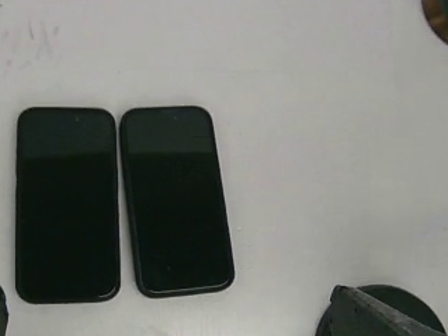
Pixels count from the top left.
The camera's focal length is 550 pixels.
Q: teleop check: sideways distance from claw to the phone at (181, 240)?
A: right: 0.007 metres
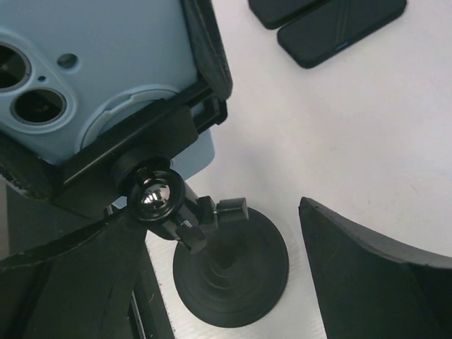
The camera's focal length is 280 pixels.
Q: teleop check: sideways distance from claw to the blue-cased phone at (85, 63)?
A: left: 0.045 metres
